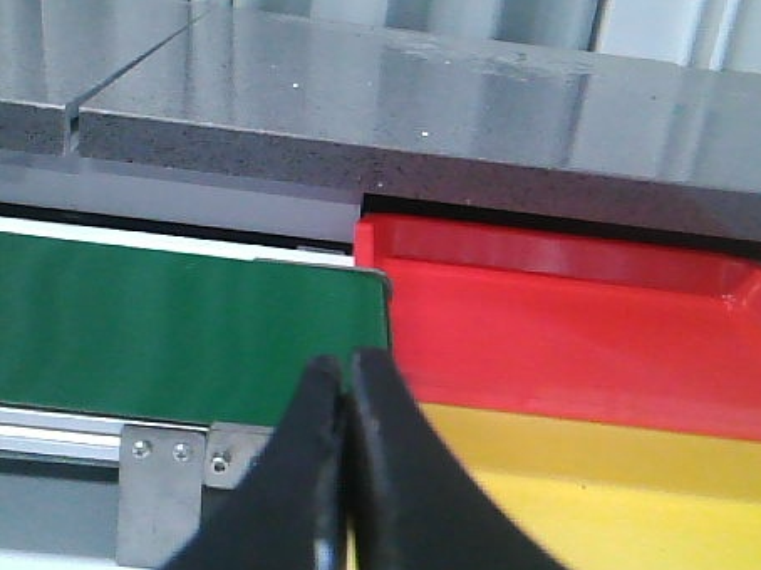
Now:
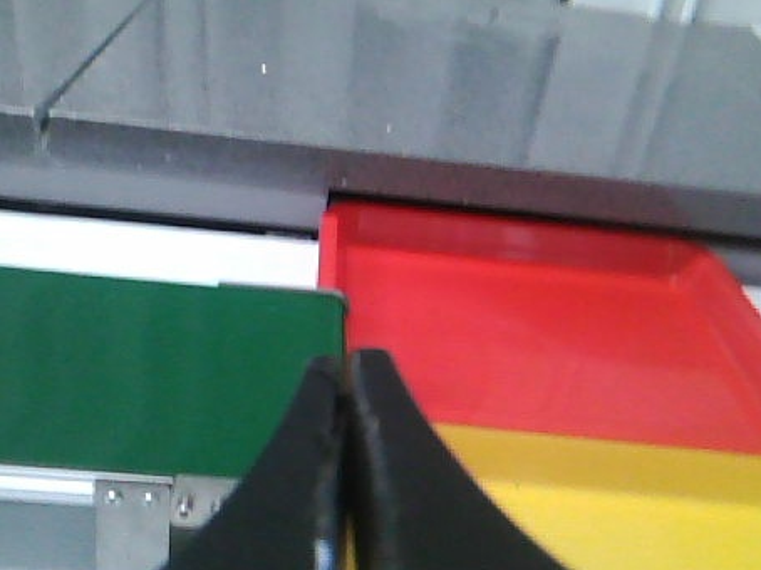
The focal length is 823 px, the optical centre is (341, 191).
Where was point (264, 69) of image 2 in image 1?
[295, 86]
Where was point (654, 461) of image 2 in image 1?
[732, 454]
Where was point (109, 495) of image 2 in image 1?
[137, 446]
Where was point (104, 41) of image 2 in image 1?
[135, 59]
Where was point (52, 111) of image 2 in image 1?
[83, 108]
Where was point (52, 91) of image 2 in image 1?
[84, 92]
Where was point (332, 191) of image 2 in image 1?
[367, 196]
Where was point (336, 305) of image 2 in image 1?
[378, 285]
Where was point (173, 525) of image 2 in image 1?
[206, 485]
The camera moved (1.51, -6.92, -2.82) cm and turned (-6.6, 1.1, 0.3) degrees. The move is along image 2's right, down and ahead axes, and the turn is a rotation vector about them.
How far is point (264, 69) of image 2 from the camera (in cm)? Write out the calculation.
Same point in image 1: (295, 86)
Lens distortion: small
Without the rotation = (295, 86) rotated by (6.6, -1.1, -0.3) degrees = (277, -12)
Parallax in y = -12 − 69 = -81 px
Pixels from centre = -12 − 191 = -203 px
Depth = (focal length × move down − pixels from centre × move ahead) ÷ parallax = (823 × (-6.92) − (-203) × (-2.82)) ÷ (-81) = (-5695.16 − 572.46) ÷ (-81) = -6267.62 ÷ (-81) = 77.4 cm
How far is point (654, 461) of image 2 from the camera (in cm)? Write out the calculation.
Same point in image 1: (732, 454)
Lens distortion: small
Without the rotation = (732, 454) rotated by (6.6, -1.1, -0.3) degrees = (703, 349)
Parallax in y = 349 − 461 = -112 px
Pixels from centre = 349 − 191 = 158 px
Depth = (focal length × move down − pixels from centre × move ahead) ÷ parallax = (823 × (-6.92) − 158 × (-2.82)) ÷ (-112) = (-5695.16 − (-445.56)) ÷ (-112) = -5249.6 ÷ (-112) = 46.9 cm
